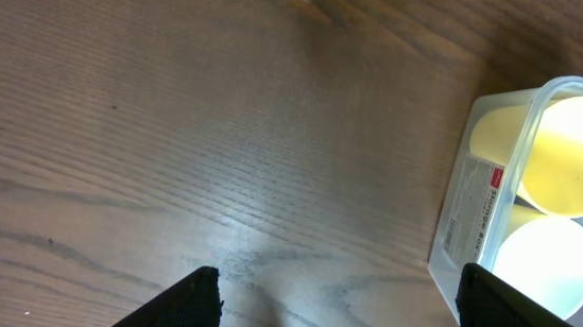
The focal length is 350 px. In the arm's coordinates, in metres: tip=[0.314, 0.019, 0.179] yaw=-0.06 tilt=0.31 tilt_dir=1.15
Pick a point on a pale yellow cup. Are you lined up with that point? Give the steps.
Pale yellow cup: pixel (582, 156)
Spot straight below the gripper: (304, 164)
Offset right in the image ≈ 0.185 m
Offset up in the image ≈ 0.016 m
Image right, in the arm's axes = (cos(yaw), sin(yaw)) = (cos(-0.06), sin(-0.06)) = (0.998, -0.060)
Image up, in the arm's axes = (-sin(yaw), cos(yaw)) = (0.060, 0.998)
Move = offset right × image right + offset up × image up = 0.185 × (0.998, -0.060) + 0.016 × (0.060, 0.998) = (0.186, 0.005) m
Goal = tip + move = (0.314, 0.019) + (0.186, 0.005) = (0.500, 0.024) m
Length of the move = √(0.186² + 0.005²) = 0.186 m
Lined up (within 0.02 m)? 0.186 ≥ 0.02, so no
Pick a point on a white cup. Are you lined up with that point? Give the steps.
White cup: pixel (547, 255)
Spot straight below the gripper: (304, 164)
Offset right in the image ≈ 0.153 m
Offset up in the image ≈ -0.046 m
Image right, in the arm's axes = (cos(yaw), sin(yaw)) = (cos(-0.06), sin(-0.06)) = (0.998, -0.060)
Image up, in the arm's axes = (-sin(yaw), cos(yaw)) = (0.060, 0.998)
Move = offset right × image right + offset up × image up = 0.153 × (0.998, -0.060) + (-0.046) × (0.060, 0.998) = (0.150, -0.055) m
Goal = tip + move = (0.314, 0.019) + (0.150, -0.055) = (0.464, -0.036) m
Length of the move = √(0.150² + (-0.055)²) = 0.160 m
Lined up (within 0.02 m)? 0.160 ≥ 0.02, so no
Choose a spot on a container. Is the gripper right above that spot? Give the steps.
Container: pixel (483, 181)
Spot straight below the gripper: (304, 164)
Offset right in the image ≈ 0.118 m
Offset up in the image ≈ -0.001 m
Image right, in the arm's axes = (cos(yaw), sin(yaw)) = (cos(-0.06), sin(-0.06)) = (0.998, -0.060)
Image up, in the arm's axes = (-sin(yaw), cos(yaw)) = (0.060, 0.998)
Move = offset right × image right + offset up × image up = 0.118 × (0.998, -0.060) + (-0.001) × (0.060, 0.998) = (0.118, -0.008) m
Goal = tip + move = (0.314, 0.019) + (0.118, -0.008) = (0.432, 0.011) m
Length of the move = √(0.118² + (-0.008)²) = 0.118 m
Lined up (within 0.02 m)? 0.118 ≥ 0.02, so no
